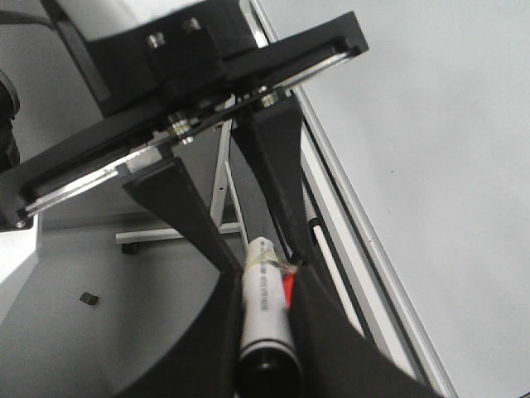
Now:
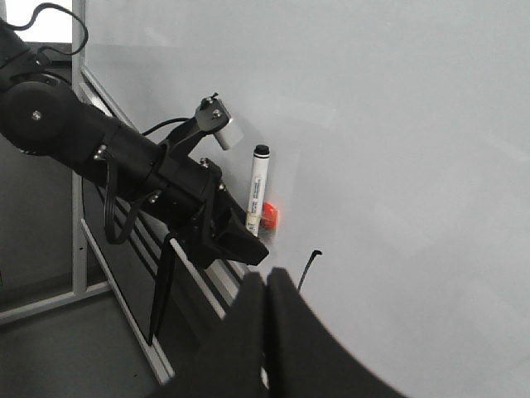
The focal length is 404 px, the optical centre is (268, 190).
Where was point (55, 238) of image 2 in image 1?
[198, 174]
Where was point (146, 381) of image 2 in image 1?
hidden
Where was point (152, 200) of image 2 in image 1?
moved
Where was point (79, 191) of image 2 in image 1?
[226, 134]
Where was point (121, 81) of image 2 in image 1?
[293, 20]
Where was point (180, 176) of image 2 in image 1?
moved
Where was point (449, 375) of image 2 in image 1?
out of view
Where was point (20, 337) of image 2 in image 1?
[155, 256]
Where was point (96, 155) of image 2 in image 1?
moved
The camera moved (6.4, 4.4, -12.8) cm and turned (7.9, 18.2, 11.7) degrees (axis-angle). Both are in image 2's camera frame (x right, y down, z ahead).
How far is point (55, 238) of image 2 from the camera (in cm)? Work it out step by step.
Same point in image 1: (198, 174)
Lens distortion: small
Corrected for the turn = (198, 174) rotated by (-7.9, -18.2, -11.7) degrees = (57, 262)
Parallax in y = 262 - 238 = 24 px
Pixels from centre = 262 - 190 = 72 px
Depth = (focal length · move down - pixels from centre · move ahead) / parallax = (404 · 4.4 - 72 · (-12.8)) / 24 = (1777.6 - (-921.6)) / 24 = 2699.2 / 24 = 112.5 cm
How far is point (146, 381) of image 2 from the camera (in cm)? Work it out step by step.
Same point in image 1: hidden, so can't triangulate
Depth by eye ≈ 115.1 cm
